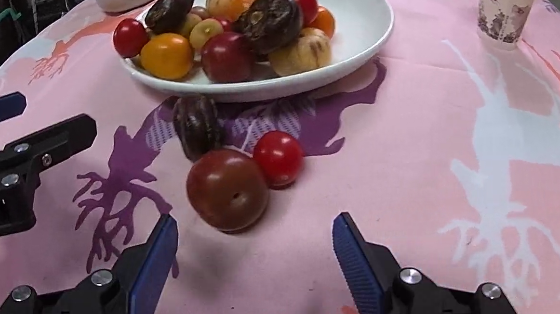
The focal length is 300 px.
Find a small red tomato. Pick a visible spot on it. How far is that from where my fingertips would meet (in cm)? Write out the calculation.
Where the fingertips would meet: at (259, 224), depth: about 12.9 cm
Small red tomato: at (278, 153), depth: about 15.1 cm
Forward = object depth - fingertip depth = 15.1 - 12.9 = 2.2 cm
Right of the fingertips: about 1.0 cm
Down from the fingertips: about -3.1 cm
Distance = sqrt(forward^2 + right^2 + down^2) = sqrt(2.2^2 + 1.0^2 + (-3.1)^2) = 3.9 cm
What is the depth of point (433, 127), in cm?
17.5
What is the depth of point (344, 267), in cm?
10.2
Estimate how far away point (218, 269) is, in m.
0.137
